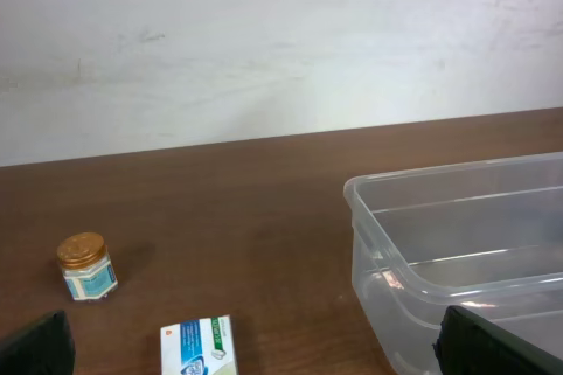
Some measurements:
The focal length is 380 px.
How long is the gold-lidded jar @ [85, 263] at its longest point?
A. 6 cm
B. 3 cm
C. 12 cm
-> A. 6 cm
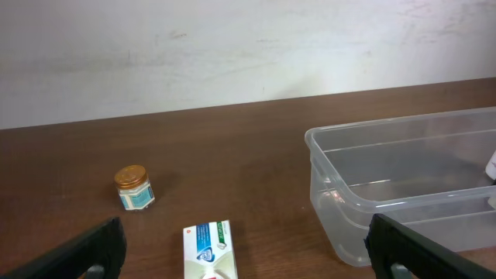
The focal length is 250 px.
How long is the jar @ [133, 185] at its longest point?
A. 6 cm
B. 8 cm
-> A. 6 cm
